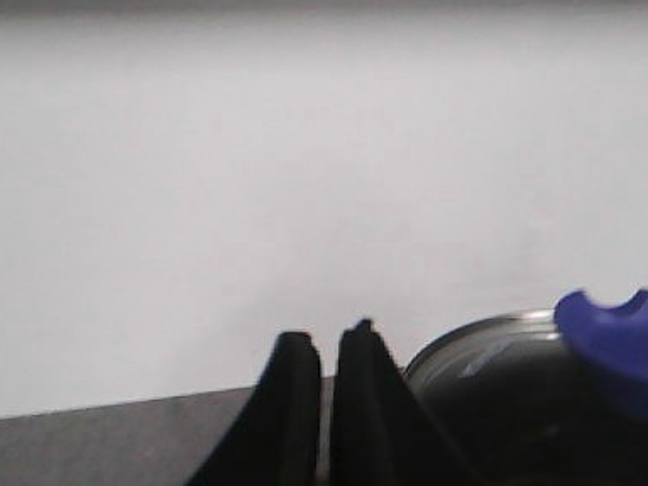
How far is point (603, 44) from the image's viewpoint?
0.526 metres

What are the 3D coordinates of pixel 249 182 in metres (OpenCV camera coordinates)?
(-0.045, -0.037, 0.507)

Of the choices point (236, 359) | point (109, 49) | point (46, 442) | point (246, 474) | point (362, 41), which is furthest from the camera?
point (236, 359)

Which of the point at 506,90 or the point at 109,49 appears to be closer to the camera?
the point at 109,49

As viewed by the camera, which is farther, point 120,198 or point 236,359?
point 236,359

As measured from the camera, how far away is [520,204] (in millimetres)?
562

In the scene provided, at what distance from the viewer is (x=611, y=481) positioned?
284mm

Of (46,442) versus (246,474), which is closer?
(246,474)

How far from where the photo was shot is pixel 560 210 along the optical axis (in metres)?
0.573

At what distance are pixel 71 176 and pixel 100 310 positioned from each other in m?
0.091

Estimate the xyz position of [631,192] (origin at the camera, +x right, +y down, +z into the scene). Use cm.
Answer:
(21.4, -3.6, 58.1)

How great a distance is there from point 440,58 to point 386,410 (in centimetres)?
43.6

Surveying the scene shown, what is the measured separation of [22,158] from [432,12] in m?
0.251

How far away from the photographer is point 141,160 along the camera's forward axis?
484 mm

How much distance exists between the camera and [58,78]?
45.2 cm

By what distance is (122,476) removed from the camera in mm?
497

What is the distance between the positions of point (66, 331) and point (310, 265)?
155mm

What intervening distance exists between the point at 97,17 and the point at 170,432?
0.254 m

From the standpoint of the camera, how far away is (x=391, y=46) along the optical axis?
1.611 ft

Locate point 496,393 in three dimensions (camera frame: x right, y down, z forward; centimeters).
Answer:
(6.6, 5.7, 32.8)

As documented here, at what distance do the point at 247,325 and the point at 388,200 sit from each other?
0.122 meters

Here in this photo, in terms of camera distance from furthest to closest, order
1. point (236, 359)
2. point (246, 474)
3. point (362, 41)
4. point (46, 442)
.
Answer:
point (236, 359)
point (46, 442)
point (362, 41)
point (246, 474)

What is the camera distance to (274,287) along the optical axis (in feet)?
1.784
